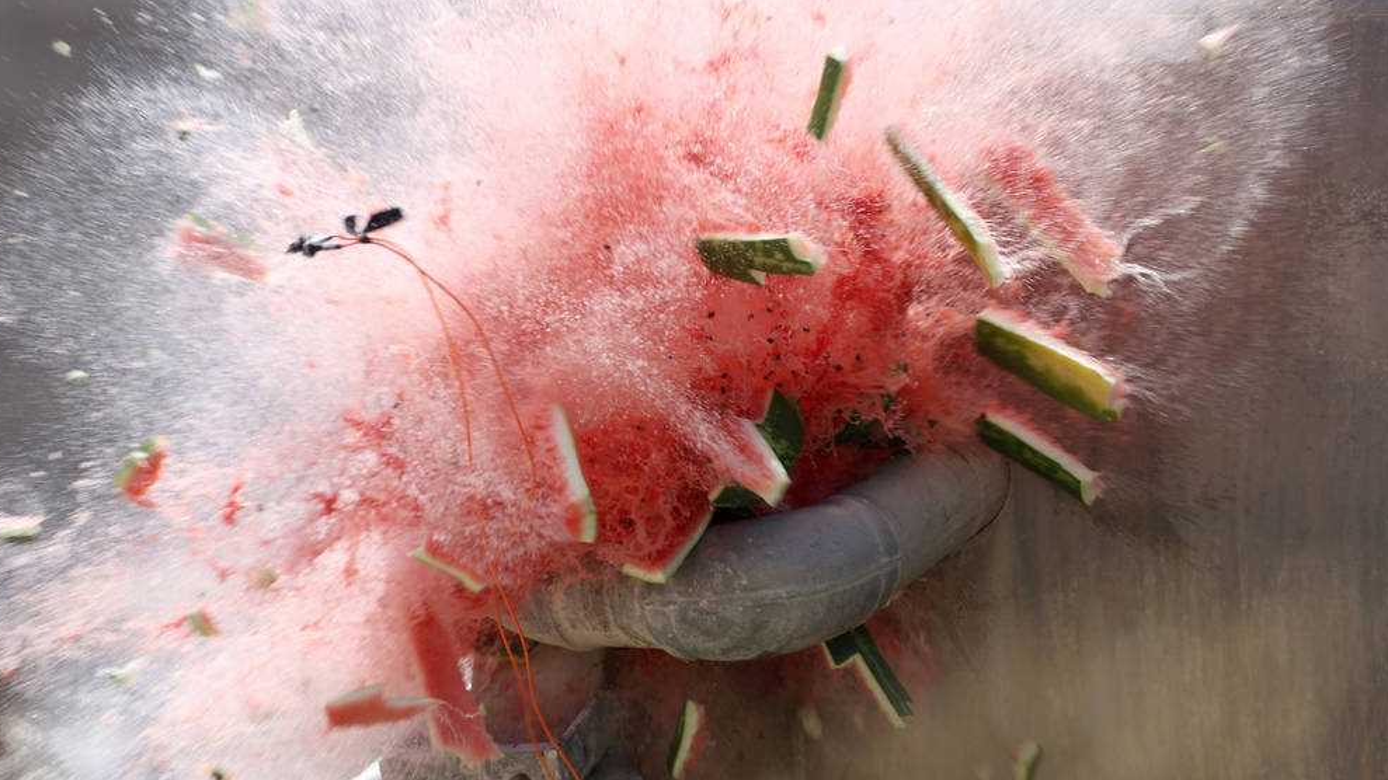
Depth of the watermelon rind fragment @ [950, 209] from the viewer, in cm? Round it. Somewhere near 67 centimetres.
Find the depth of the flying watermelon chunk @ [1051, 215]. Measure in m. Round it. It's about 0.70 metres away.
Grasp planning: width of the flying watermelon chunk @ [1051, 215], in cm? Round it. That'd be about 3 centimetres.
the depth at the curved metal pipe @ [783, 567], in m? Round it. About 0.65 metres from the camera.
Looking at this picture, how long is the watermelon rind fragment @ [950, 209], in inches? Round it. Approximately 4 inches.
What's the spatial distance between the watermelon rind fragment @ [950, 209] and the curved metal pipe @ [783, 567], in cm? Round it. Estimated: 19 centimetres.
